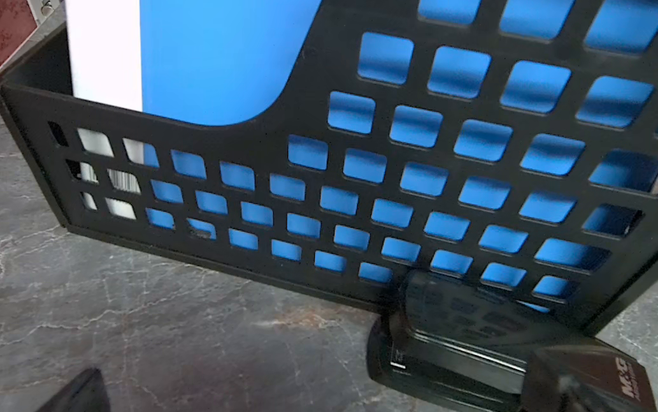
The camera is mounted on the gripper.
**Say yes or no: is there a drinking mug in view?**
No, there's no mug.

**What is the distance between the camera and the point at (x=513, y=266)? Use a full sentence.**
From the lens, the point at (x=513, y=266) is about 16.9 cm away.

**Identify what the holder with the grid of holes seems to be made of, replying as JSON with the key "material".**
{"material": "plastic"}

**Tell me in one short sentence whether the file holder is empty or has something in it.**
The file holder has something in it.

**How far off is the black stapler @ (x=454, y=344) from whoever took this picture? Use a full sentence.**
Looking through the camera, the black stapler @ (x=454, y=344) is about 16.3 cm away.

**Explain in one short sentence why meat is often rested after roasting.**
Resting lets the juices settle back into the meat so fewer run out when it's cut.

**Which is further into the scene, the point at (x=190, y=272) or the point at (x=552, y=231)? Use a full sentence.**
Between the point at (x=190, y=272) and the point at (x=552, y=231), the more distant from the lens is the point at (x=190, y=272).

